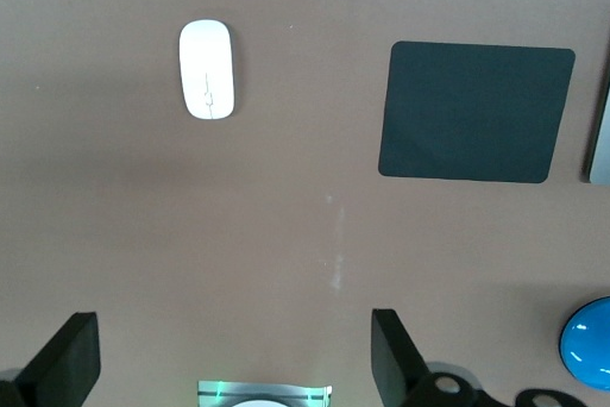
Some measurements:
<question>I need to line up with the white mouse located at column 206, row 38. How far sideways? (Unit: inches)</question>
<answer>left 2.2 in</answer>
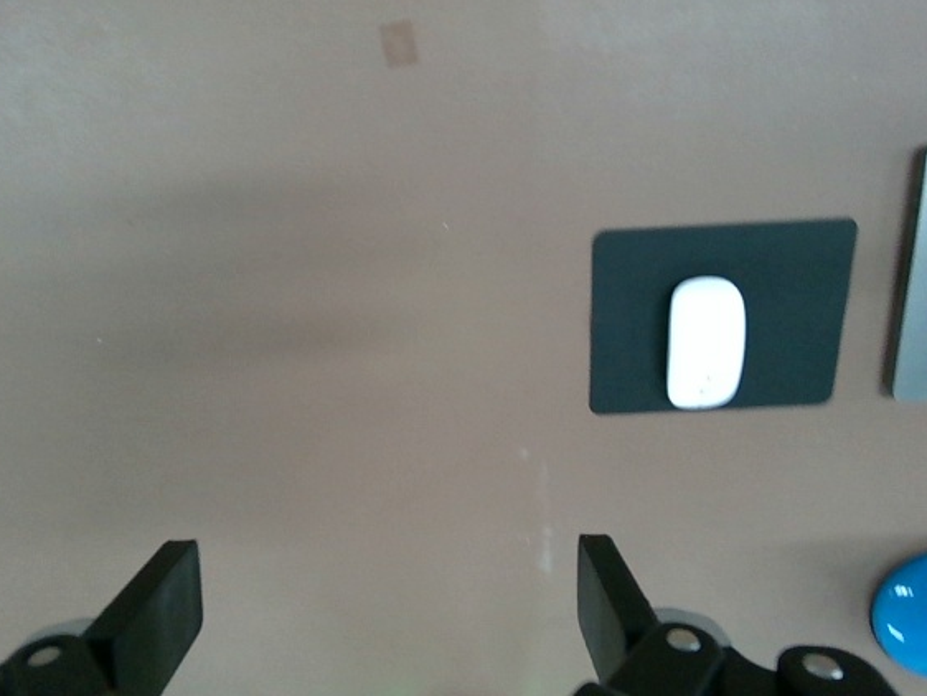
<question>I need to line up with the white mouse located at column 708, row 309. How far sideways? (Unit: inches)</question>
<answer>right 9.1 in</answer>
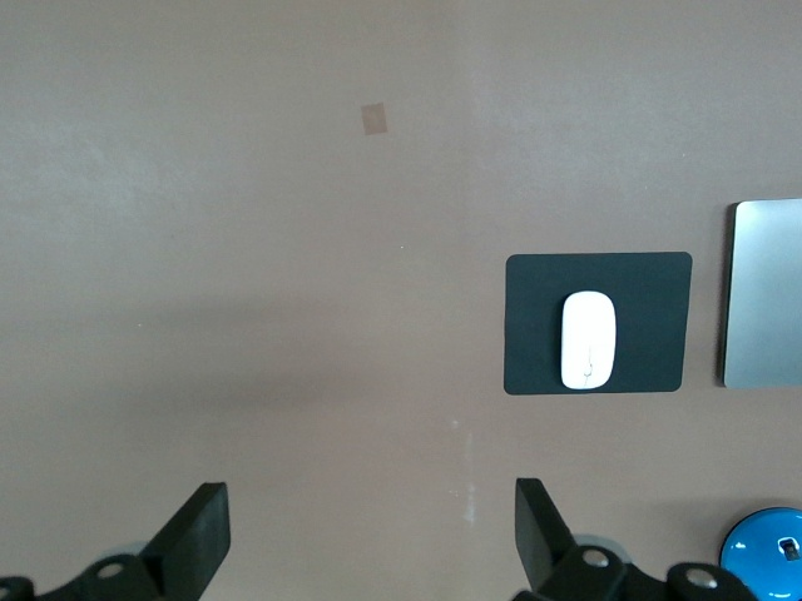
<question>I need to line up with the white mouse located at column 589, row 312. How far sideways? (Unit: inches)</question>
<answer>right 8.4 in</answer>
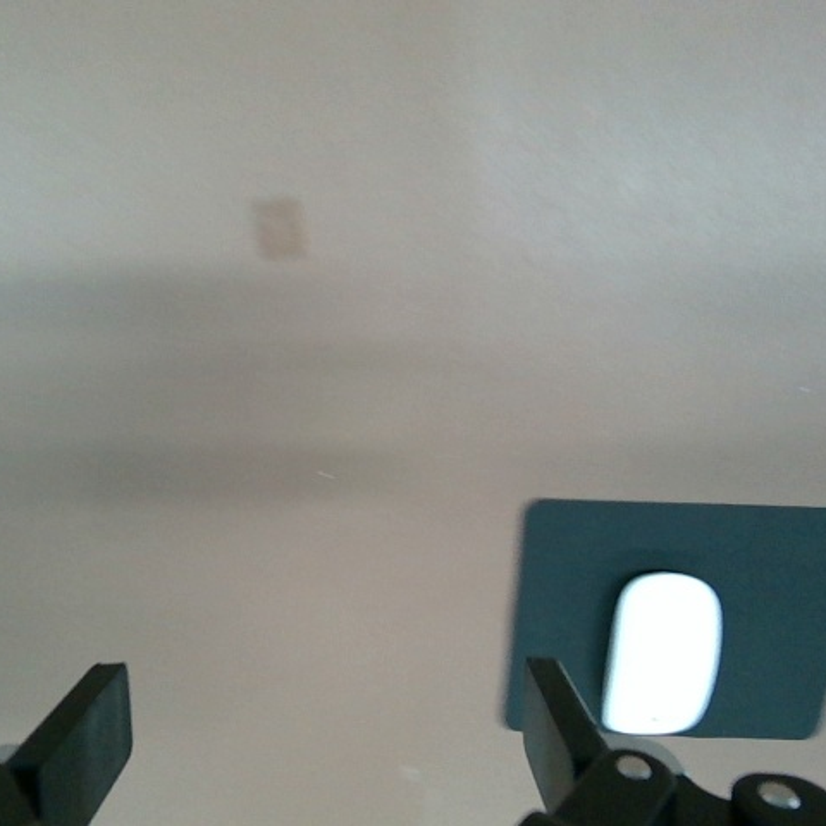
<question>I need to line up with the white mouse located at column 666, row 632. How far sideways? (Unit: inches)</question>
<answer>right 7.4 in</answer>
